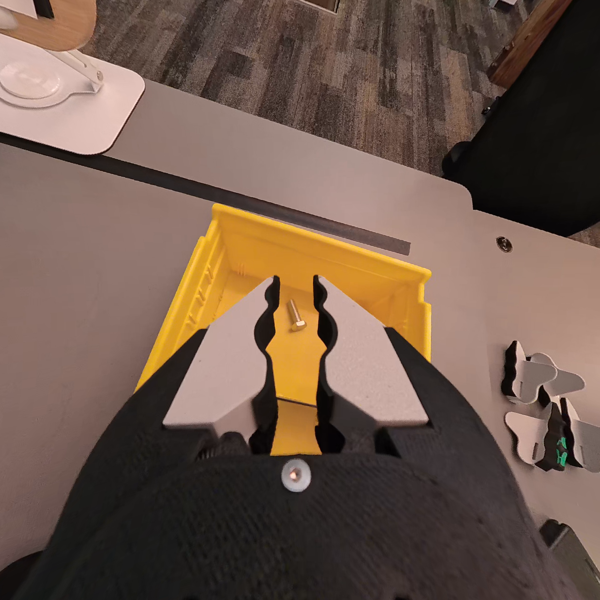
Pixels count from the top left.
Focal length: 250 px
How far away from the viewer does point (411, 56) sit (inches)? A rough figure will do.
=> 75 in
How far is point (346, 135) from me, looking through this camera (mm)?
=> 1472 mm
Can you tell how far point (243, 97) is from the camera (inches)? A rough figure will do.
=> 55 in
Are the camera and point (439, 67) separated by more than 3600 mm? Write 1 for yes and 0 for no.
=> 0
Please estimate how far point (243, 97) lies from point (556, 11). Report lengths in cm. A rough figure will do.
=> 211 cm
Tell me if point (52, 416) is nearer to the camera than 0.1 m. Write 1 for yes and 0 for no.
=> 0
